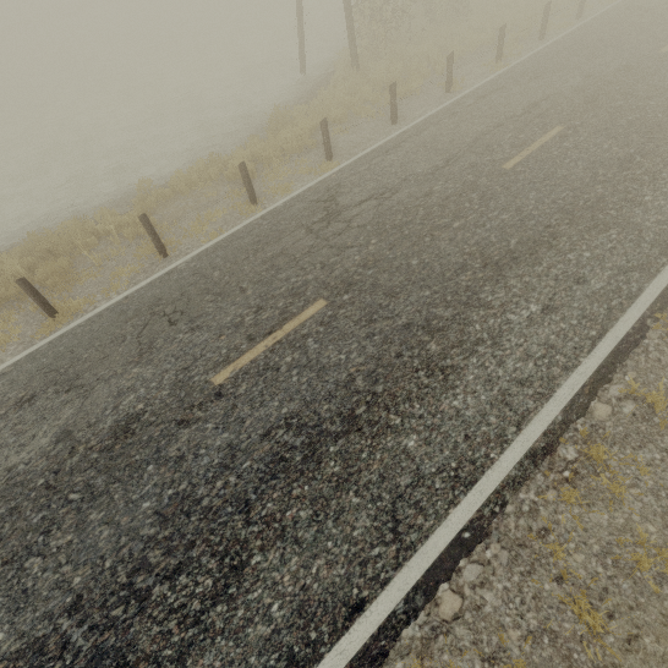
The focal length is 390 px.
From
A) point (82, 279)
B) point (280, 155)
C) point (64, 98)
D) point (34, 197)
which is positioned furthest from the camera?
point (64, 98)

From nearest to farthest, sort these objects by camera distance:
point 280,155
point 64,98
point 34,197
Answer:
1. point 280,155
2. point 34,197
3. point 64,98

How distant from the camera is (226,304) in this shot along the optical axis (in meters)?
7.01

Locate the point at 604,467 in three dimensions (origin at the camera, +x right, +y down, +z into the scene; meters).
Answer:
(3.00, 1.50, 4.29)

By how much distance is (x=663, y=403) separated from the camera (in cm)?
471

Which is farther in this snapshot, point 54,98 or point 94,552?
point 54,98

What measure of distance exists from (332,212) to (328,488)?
6.07 metres

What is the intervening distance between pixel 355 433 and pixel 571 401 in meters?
2.69

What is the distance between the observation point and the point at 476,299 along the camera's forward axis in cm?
611

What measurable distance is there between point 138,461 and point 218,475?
3.87 feet

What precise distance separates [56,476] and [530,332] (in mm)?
6755

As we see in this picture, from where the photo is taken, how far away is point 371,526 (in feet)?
13.5

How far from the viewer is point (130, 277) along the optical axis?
8.66 m

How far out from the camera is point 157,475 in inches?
191

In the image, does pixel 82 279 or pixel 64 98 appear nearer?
pixel 82 279

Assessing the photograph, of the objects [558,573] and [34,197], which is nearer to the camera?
[558,573]

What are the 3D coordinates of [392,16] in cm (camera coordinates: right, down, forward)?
(222, -1209, 1581)

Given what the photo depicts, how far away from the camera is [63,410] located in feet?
19.3

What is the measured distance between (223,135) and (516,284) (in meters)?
12.6

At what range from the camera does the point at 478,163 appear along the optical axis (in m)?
8.91

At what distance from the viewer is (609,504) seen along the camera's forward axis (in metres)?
4.06

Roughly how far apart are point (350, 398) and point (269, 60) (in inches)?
882

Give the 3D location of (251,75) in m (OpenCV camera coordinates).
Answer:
(-4.06, -12.62, 20.00)
